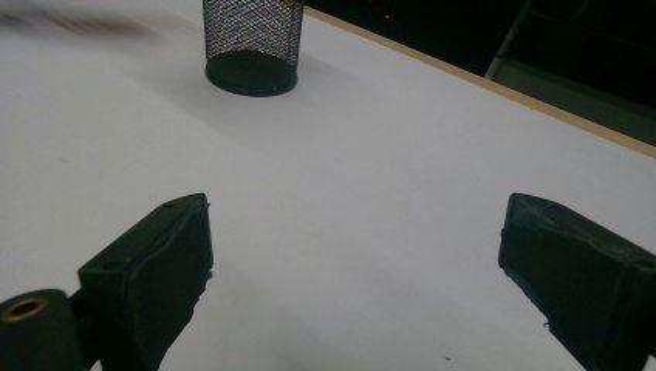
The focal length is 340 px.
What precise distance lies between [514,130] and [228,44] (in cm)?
27.1

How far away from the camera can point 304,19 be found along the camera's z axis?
0.474 meters

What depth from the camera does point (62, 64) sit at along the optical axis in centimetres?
27.3

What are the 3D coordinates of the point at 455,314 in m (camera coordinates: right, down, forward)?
(0.062, 0.062, 0.162)

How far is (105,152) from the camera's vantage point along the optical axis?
0.671 ft

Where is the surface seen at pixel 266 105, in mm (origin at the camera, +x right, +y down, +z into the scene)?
(-50, -66, 278)

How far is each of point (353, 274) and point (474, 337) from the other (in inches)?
2.44

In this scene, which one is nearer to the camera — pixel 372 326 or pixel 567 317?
pixel 567 317

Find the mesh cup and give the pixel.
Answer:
[251,40]

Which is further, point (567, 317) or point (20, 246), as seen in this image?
point (20, 246)

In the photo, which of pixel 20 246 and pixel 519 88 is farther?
pixel 519 88

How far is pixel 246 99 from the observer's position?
27.9cm

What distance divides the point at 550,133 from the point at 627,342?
0.330m

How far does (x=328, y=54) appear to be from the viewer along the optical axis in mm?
388

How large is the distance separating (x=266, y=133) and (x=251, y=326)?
0.145m

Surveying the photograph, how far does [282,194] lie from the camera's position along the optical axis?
203 millimetres

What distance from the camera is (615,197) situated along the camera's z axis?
0.267 m

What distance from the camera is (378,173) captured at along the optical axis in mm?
235
